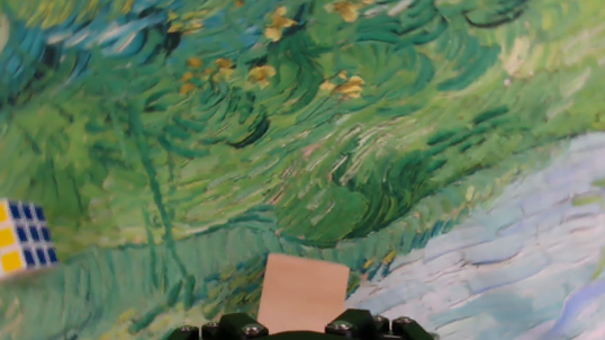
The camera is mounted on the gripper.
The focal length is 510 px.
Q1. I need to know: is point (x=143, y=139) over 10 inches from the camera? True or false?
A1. True

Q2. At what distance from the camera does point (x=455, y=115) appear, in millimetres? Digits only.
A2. 443

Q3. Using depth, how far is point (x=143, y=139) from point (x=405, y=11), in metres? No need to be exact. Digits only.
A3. 0.25

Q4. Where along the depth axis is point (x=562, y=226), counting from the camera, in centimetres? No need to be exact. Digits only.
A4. 43

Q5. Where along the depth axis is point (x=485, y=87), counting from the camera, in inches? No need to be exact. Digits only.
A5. 18

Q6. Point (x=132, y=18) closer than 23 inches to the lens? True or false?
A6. True

